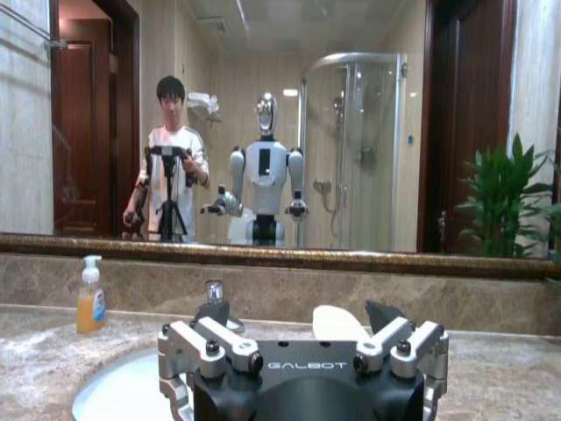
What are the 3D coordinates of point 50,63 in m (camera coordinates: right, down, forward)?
(-1.257, -0.601, 1.524)

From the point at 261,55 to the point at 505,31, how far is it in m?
2.372

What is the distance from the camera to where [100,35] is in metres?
2.186

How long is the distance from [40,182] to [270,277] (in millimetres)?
1468

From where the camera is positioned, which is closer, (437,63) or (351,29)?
(437,63)

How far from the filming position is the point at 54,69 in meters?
1.534

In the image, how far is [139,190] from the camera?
6.580ft

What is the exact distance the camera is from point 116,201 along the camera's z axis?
2270mm

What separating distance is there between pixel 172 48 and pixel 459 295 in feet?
7.769

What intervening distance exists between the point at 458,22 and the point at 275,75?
189.4 centimetres

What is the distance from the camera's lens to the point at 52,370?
62.1 centimetres

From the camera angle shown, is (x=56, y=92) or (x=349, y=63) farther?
(x=349, y=63)

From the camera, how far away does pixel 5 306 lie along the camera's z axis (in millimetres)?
903

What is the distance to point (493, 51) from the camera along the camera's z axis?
1461 mm

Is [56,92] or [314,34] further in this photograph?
[314,34]

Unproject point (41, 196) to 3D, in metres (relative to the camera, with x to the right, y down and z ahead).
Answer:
(-1.324, -0.067, 1.543)

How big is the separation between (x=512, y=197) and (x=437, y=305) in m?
0.400

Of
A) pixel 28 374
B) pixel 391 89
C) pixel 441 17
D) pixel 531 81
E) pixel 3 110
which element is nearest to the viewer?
pixel 28 374

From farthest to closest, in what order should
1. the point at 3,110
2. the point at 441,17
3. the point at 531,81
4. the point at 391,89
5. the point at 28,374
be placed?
the point at 391,89 > the point at 441,17 > the point at 3,110 > the point at 531,81 > the point at 28,374

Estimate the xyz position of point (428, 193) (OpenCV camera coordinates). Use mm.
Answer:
(1011, -102, 1977)

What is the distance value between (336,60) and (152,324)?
239.8cm

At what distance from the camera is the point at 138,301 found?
0.906 m

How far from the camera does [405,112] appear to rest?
7.822 feet
